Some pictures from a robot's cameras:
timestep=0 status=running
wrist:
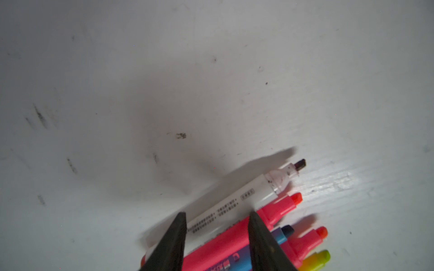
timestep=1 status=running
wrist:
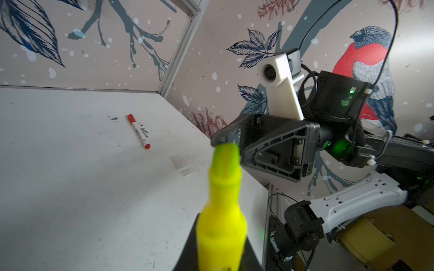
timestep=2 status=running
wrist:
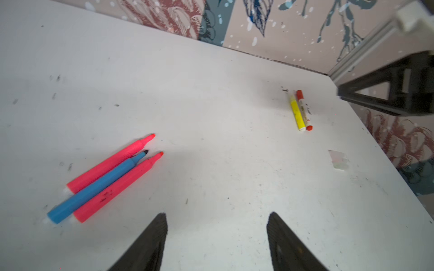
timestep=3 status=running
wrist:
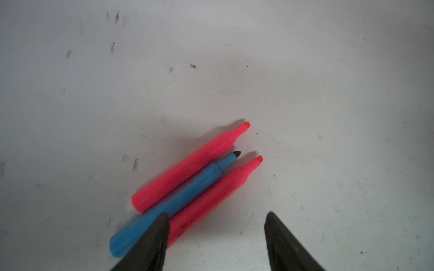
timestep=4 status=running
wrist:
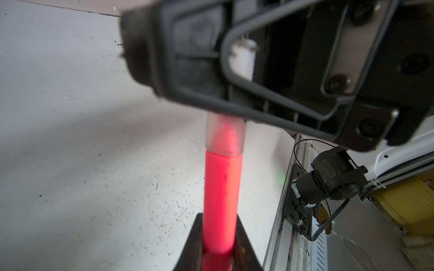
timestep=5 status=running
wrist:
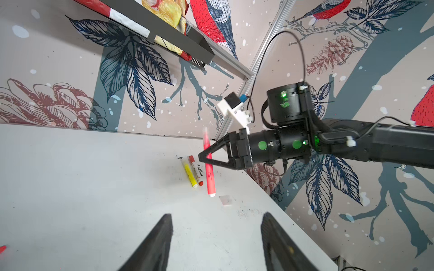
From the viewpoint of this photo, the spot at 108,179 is 38 centimetres away.
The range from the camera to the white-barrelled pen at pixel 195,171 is 56 centimetres.
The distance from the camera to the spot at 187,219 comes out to 39 centimetres.
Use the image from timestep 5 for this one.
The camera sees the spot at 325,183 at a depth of 60 centimetres.
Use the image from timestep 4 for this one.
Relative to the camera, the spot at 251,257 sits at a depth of 6 centimetres.
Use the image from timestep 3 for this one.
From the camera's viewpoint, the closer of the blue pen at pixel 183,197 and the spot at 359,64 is the blue pen at pixel 183,197.
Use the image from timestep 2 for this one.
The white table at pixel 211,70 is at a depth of 41 centimetres.
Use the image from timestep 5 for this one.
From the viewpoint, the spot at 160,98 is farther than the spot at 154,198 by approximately 25 centimetres.
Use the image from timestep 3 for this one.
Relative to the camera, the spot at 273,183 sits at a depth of 15 centimetres.
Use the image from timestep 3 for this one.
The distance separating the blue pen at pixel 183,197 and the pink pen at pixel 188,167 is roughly 2 centimetres.
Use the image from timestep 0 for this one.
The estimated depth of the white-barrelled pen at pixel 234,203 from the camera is 10 centimetres.
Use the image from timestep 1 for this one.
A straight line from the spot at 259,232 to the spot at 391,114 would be 59 centimetres long.
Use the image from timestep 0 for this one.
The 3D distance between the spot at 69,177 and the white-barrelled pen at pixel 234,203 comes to 12 centimetres.
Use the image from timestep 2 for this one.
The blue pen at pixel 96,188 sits 19 centimetres from the camera.
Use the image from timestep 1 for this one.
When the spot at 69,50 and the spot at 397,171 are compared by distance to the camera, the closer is the spot at 397,171.
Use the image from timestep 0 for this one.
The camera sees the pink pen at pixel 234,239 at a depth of 10 centimetres.
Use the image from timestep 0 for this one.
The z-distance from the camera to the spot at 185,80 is 10 centimetres.
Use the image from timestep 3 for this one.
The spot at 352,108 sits 18 centimetres from the camera.
